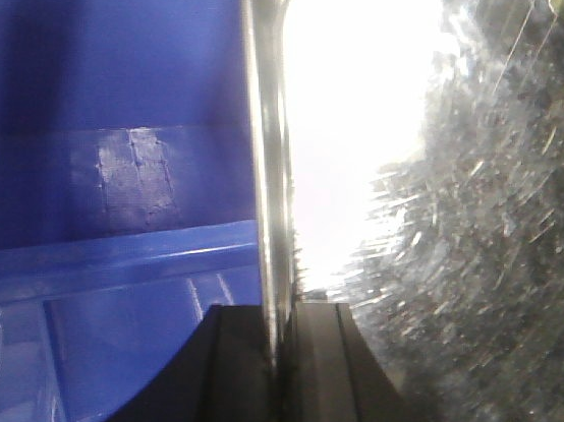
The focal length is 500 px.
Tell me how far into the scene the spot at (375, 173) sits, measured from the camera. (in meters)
Around 0.162 m.
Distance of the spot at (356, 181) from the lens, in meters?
I'd estimate 0.158 m.
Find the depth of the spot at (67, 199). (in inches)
The depth is 17.9 in.
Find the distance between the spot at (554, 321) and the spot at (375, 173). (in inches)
It comes to 4.3 in.
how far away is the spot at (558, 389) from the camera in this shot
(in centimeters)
About 21.7 cm.
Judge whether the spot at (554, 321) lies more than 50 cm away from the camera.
No.
